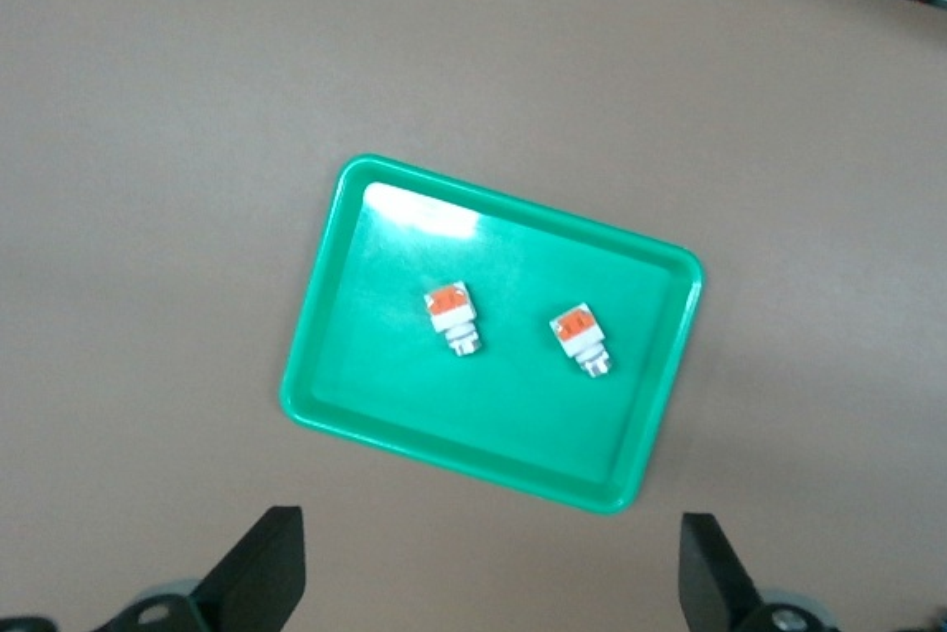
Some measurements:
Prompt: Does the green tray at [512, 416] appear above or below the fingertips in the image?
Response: Above.

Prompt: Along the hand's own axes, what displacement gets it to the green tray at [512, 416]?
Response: Left: 1.0 cm, down: 7.7 cm, forward: 43.4 cm.

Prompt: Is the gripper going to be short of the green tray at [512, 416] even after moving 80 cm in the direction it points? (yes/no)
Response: No.

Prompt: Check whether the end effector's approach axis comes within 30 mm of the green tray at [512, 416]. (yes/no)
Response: No.

